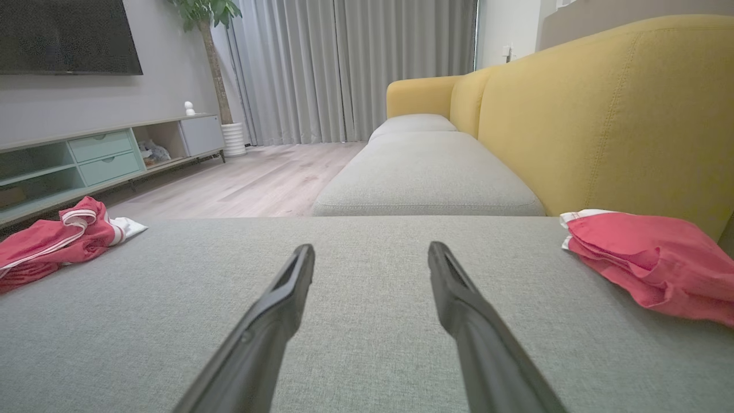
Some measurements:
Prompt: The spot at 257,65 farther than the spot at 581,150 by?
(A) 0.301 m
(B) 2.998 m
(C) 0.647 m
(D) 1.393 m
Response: (B)

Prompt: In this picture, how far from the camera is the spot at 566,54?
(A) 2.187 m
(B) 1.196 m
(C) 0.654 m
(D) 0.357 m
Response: (C)

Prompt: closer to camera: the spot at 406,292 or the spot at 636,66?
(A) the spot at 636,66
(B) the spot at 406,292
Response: (B)

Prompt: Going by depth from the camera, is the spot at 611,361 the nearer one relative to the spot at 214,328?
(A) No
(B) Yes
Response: (B)

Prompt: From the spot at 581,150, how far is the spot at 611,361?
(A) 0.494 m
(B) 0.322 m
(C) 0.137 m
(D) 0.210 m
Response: (A)

